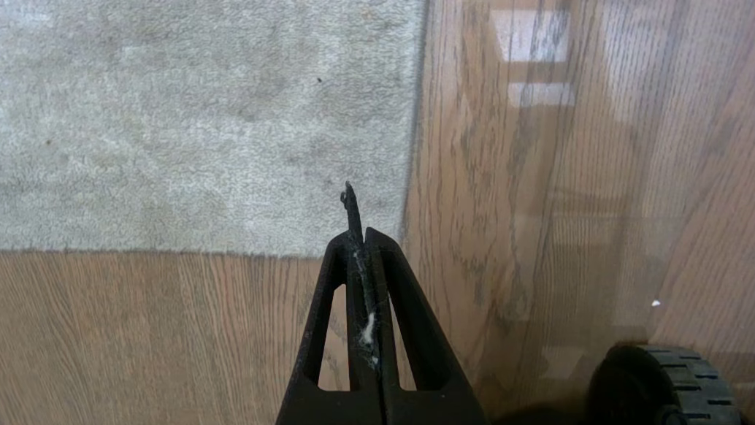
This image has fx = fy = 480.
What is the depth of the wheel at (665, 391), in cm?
46.0
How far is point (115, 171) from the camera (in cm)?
44.8
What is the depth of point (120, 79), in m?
0.41
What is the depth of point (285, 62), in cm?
40.4
